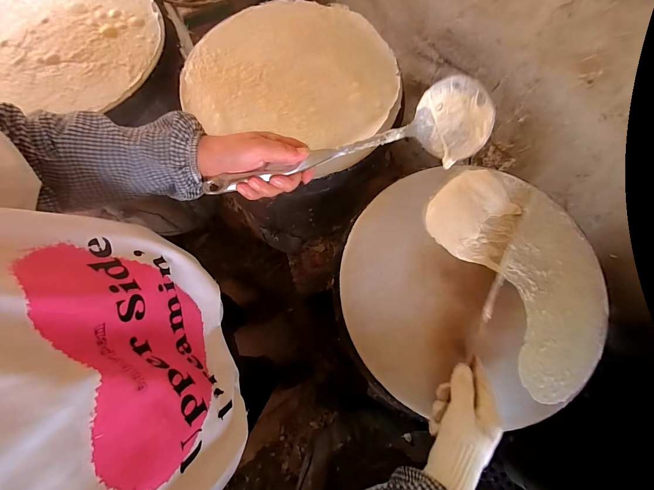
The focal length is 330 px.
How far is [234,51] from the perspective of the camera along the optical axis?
0.606 m

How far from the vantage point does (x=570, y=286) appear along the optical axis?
490mm

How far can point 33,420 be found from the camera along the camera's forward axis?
6.80 inches

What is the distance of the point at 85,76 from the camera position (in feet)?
1.910

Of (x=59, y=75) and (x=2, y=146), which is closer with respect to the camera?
(x=2, y=146)

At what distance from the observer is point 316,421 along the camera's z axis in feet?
2.985

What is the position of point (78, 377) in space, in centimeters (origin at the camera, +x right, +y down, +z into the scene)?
(-15.4, 8.2, 20.4)

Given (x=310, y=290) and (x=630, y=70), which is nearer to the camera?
(x=630, y=70)

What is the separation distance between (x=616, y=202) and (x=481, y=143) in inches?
16.84

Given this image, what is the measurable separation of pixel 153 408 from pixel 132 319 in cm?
7.5

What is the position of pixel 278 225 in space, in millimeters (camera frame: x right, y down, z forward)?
(-117, -47, 784)

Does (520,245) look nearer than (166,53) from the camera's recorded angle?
Yes

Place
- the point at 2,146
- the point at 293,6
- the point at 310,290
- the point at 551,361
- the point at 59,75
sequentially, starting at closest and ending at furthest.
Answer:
the point at 2,146 < the point at 551,361 < the point at 59,75 < the point at 293,6 < the point at 310,290

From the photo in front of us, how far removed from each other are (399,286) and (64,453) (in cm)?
40.5

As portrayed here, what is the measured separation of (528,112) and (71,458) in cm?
84.0

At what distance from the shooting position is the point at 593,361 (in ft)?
1.541

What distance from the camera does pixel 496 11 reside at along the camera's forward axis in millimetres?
610

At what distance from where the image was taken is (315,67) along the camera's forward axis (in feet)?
1.979

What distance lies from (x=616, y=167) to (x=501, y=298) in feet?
1.131

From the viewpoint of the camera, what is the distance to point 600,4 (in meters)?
0.480

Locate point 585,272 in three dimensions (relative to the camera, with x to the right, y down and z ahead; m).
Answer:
(0.391, 0.041, 0.496)

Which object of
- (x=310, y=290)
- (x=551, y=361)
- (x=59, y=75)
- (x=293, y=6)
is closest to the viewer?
(x=551, y=361)

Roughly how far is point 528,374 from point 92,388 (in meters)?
0.513
